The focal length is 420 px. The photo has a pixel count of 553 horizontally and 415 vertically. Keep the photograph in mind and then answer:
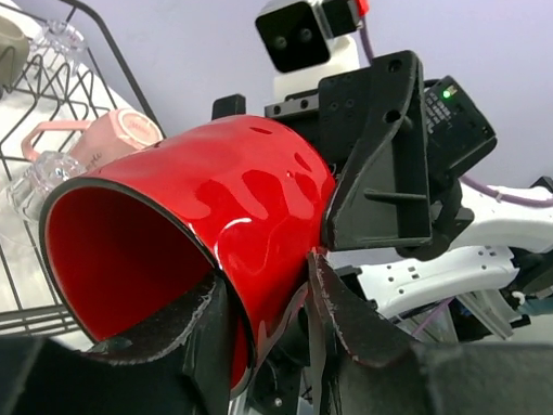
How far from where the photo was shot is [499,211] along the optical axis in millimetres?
401

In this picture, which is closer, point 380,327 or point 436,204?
point 380,327

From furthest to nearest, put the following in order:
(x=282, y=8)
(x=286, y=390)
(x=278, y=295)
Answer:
(x=286, y=390) > (x=282, y=8) > (x=278, y=295)

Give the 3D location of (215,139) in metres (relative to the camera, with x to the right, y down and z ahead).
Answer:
(-0.022, -0.025, 0.155)

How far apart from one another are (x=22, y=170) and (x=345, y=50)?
0.374m

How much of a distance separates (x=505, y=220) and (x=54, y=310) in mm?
389

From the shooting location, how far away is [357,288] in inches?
19.15

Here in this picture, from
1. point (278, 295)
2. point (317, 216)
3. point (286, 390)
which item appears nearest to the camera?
point (278, 295)

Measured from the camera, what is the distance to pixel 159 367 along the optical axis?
60 millimetres

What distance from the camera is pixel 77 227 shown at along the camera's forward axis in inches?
6.08

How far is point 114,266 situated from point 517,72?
67.5cm

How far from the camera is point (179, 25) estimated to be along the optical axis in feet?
2.199

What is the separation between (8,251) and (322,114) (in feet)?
1.055

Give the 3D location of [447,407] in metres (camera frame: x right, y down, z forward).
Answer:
(0.013, 0.016, 0.032)

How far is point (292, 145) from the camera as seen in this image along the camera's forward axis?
0.554 feet

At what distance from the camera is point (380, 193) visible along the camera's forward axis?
7.47 inches

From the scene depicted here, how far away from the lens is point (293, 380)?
20.68 inches

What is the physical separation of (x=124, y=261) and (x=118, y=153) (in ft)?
0.811

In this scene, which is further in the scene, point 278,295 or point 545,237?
point 545,237

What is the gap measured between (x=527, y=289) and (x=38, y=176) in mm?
544

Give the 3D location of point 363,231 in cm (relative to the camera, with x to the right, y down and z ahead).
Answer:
(3.7, 1.0, 17.8)

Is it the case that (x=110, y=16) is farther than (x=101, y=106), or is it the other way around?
(x=110, y=16)

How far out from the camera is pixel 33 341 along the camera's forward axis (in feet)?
0.117
